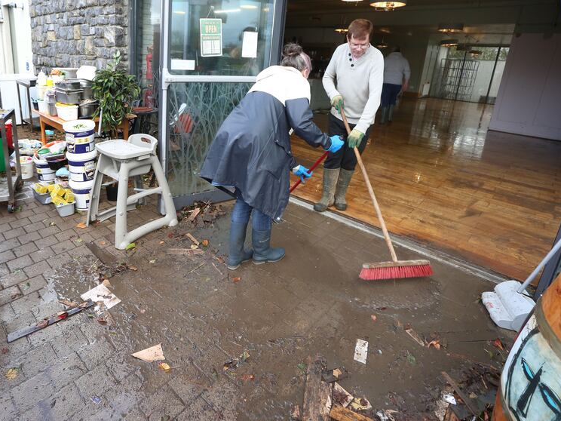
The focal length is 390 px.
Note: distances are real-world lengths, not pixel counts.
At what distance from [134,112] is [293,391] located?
391 cm

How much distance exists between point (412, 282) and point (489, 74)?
20965 millimetres

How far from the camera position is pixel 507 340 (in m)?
2.62

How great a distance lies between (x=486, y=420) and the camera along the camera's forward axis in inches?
78.9

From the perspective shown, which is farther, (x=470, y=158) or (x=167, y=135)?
(x=470, y=158)

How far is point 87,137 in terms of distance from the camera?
380cm

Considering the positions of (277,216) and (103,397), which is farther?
(277,216)

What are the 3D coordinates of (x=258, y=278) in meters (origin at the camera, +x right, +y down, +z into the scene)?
(-0.18, 0.54, 3.05)

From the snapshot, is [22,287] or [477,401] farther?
[22,287]

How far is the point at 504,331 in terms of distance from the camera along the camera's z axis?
8.87ft

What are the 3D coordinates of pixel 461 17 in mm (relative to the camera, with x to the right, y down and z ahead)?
(5369, -5709, 11563)

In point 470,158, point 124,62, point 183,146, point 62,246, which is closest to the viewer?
point 62,246

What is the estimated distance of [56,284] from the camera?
9.15 feet

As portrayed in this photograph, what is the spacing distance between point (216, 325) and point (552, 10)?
36.9 ft

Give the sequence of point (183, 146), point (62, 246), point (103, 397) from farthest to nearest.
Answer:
point (183, 146) → point (62, 246) → point (103, 397)

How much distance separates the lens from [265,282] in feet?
9.87

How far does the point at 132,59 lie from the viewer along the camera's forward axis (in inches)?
200

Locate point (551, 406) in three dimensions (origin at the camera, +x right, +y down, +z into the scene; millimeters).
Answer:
(925, 668, 1338)

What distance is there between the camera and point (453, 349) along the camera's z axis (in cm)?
250

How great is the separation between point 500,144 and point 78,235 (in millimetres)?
8777

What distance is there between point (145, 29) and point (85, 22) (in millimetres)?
1139

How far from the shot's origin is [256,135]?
2611 mm

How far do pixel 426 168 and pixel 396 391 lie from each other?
480 centimetres
